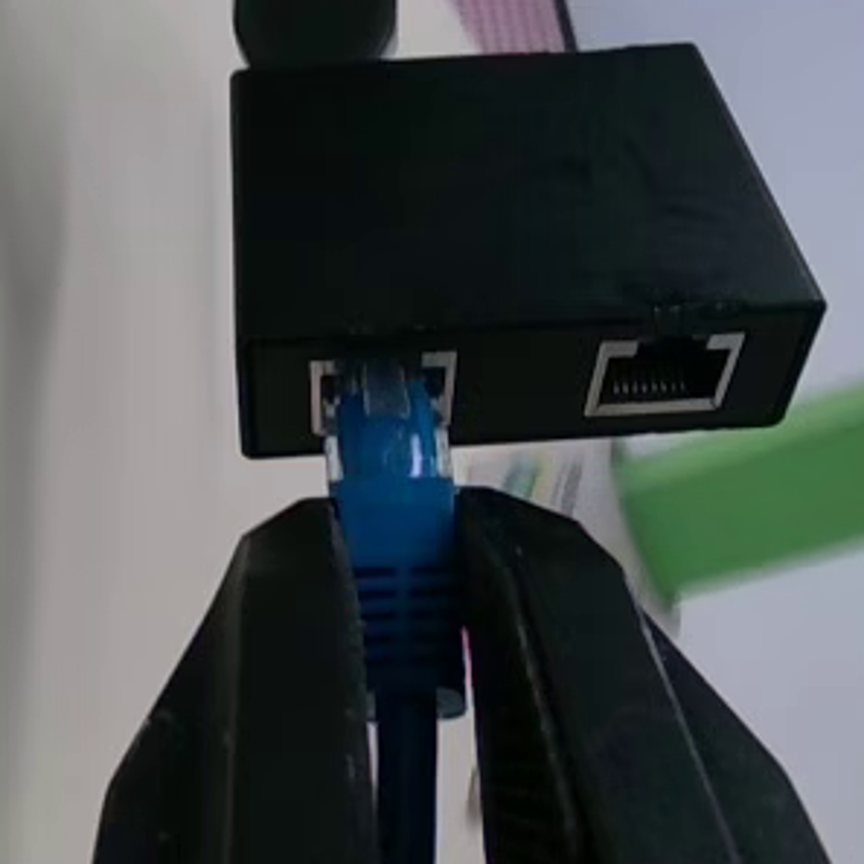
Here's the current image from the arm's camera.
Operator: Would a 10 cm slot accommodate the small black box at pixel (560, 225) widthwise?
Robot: Yep
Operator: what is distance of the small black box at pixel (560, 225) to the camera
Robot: Roughly 12.0 cm
